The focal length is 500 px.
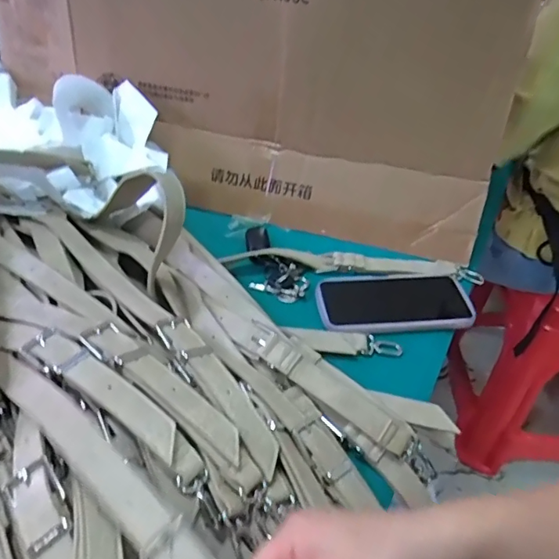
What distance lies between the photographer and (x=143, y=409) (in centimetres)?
34.9

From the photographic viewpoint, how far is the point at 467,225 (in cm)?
63.1

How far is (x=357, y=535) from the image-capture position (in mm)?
282

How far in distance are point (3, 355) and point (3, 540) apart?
6.63 inches

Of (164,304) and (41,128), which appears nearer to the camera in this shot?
(164,304)

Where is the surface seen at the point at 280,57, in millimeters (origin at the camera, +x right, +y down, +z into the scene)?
(2, -298, 674)

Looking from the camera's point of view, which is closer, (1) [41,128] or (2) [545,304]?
(1) [41,128]

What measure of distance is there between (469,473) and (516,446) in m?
0.133

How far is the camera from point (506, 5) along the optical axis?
0.659 metres

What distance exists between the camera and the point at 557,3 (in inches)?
23.56

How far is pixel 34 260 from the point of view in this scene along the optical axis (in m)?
0.513

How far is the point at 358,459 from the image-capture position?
1.406ft

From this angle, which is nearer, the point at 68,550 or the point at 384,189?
the point at 68,550

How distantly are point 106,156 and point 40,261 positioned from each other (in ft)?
0.687

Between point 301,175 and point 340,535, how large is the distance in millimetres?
491

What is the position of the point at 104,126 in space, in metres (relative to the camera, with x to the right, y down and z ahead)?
(-0.242, -0.212, 0.696)

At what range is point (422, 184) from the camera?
2.044 ft

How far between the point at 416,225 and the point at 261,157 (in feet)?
0.747

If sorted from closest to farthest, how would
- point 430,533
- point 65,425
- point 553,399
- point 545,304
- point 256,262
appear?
point 430,533
point 65,425
point 256,262
point 545,304
point 553,399

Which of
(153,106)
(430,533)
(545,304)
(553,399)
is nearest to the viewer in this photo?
(430,533)

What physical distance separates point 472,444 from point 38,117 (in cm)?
111.5

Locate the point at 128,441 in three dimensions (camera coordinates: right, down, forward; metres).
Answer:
(-0.103, 0.112, 0.345)

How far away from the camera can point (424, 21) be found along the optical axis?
869 mm
